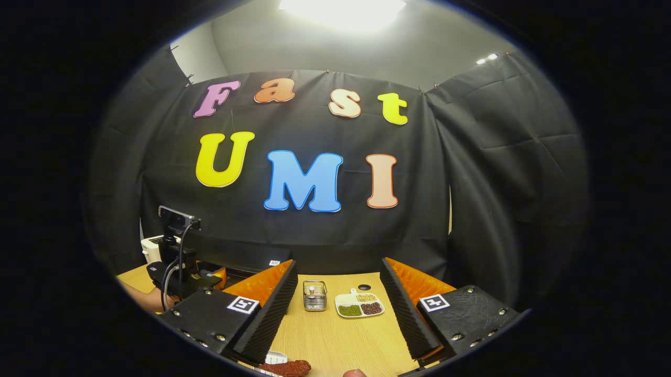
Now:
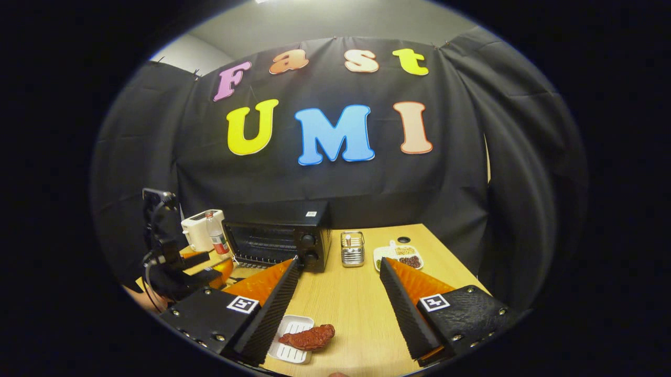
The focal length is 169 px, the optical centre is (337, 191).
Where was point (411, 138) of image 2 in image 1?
[378, 192]
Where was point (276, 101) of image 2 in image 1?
[252, 135]
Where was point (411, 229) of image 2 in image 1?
[372, 277]
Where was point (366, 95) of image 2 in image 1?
[342, 142]
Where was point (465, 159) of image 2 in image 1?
[429, 212]
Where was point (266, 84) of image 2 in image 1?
[247, 112]
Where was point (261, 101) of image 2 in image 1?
[238, 131]
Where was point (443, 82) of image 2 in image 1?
[419, 133]
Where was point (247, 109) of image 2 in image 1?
[222, 136]
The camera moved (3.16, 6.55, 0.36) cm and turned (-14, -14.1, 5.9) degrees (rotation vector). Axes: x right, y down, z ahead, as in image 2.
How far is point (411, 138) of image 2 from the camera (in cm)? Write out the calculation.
Same point in image 1: (378, 192)
Lens distortion: too large to triangulate
Depth ≈ 69.4 cm
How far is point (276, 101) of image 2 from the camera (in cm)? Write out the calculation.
Same point in image 1: (252, 135)
Lens distortion: too large to triangulate
Depth ≈ 70.2 cm
